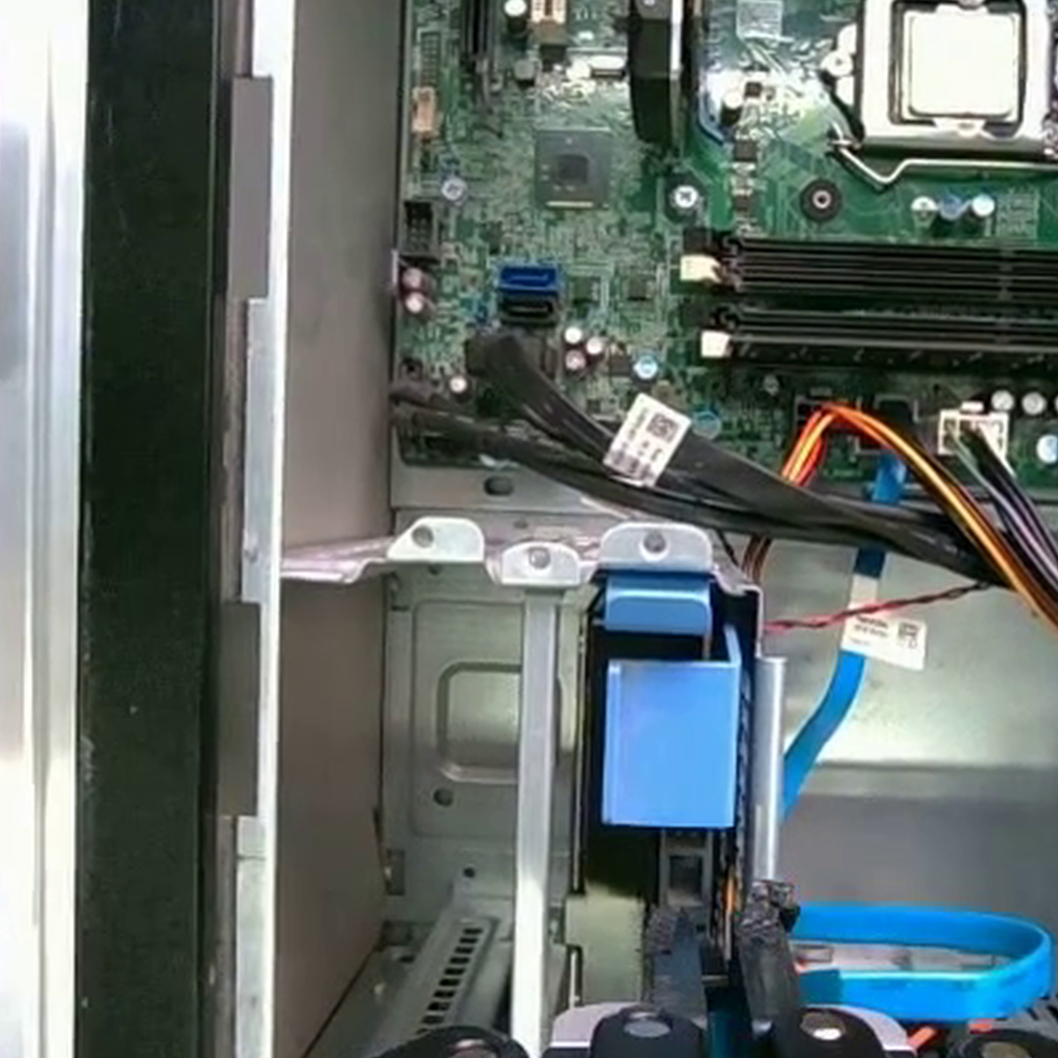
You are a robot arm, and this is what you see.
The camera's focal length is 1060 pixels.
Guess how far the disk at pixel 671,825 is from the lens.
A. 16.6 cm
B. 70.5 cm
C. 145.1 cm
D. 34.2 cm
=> A
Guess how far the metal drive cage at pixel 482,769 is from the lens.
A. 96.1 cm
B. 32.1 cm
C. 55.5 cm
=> B
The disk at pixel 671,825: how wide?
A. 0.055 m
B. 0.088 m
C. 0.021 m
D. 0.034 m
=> C
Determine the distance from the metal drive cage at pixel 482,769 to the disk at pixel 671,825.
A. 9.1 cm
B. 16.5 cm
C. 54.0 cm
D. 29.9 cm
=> B
